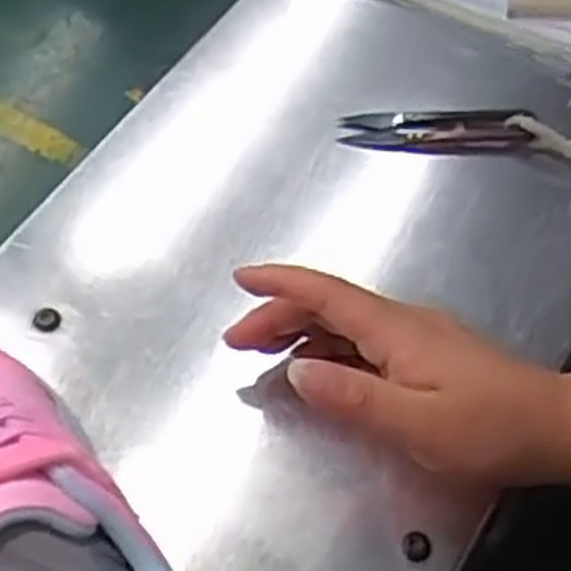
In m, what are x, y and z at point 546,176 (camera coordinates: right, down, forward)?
(0.135, -0.056, 0.509)

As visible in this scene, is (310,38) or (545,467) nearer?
(545,467)

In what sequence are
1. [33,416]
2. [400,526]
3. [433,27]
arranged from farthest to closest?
[433,27]
[400,526]
[33,416]

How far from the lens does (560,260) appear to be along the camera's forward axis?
0.485 m

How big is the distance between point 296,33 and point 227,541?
11.75 inches

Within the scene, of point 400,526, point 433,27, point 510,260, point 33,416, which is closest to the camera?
point 33,416

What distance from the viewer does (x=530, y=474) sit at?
1.253 ft

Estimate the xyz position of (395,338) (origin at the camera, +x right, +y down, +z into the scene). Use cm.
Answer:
(4.2, 2.0, 37.8)

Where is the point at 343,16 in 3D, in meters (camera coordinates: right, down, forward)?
(0.034, -0.156, 0.572)

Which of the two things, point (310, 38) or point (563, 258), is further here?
point (310, 38)

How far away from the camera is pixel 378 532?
414 mm

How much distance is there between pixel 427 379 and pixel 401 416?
1.7cm

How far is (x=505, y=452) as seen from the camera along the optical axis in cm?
37.5

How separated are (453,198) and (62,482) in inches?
10.05

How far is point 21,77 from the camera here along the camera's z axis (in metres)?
0.589

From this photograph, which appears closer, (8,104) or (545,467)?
(545,467)

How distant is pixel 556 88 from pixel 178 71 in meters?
0.211

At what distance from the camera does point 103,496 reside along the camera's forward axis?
334 millimetres

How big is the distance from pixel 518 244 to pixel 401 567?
17.2 centimetres

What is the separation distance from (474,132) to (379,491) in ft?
0.660

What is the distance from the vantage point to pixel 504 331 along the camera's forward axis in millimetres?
460

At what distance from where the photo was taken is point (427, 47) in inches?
22.04

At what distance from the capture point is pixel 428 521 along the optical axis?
414 millimetres
